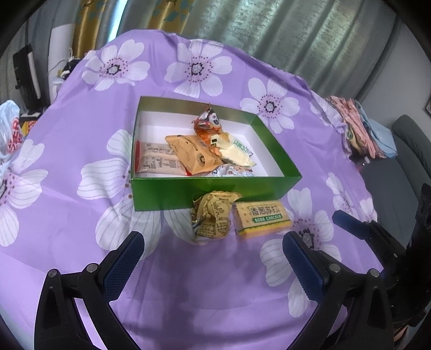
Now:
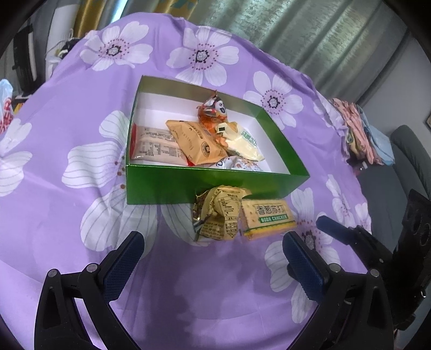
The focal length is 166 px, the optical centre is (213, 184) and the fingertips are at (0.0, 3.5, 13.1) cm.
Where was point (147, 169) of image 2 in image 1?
[149, 181]
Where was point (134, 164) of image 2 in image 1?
[138, 178]
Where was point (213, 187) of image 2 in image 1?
[207, 193]
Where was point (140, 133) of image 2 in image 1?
[143, 149]
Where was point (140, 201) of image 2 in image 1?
[146, 208]
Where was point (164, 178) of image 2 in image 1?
[165, 187]
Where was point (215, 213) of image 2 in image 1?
[208, 215]
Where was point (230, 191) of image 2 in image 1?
[222, 195]
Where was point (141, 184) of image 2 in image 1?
[145, 194]
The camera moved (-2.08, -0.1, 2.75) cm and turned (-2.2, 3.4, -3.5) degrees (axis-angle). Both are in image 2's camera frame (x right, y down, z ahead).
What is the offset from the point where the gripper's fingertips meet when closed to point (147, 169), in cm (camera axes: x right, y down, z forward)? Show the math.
In image 1: (149, 181)
Lens distortion: small
Without the rotation = (149, 181) rotated by (2.2, -3.4, 3.5) degrees = (138, 170)
Parallax in x = 138 − 147 = -9 px, too small to triangulate
Depth ≈ 12.9 cm
Right of the camera ≈ -5.5 cm
Down from the camera ≈ -1.2 cm
From the fingertips = (right, down, depth) − fingertips = (-5.5, -1.2, 12.9) − (0.0, 3.5, 13.1) = (-5.5, -4.7, -0.2) cm
Between the fingers? no
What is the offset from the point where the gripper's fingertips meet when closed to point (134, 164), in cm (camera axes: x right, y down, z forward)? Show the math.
In image 1: (138, 178)
Lens distortion: small
Without the rotation = (138, 178) rotated by (2.2, -3.4, 3.5) degrees = (126, 166)
Parallax in x = 126 − 134 = -8 px, too small to triangulate
Depth ≈ 12.2 cm
Right of the camera ≈ -6.3 cm
Down from the camera ≈ -1.5 cm
From the fingertips = (right, down, depth) − fingertips = (-6.3, -1.5, 12.2) − (0.0, 3.5, 13.1) = (-6.3, -5.0, -0.9) cm
Between the fingers? no
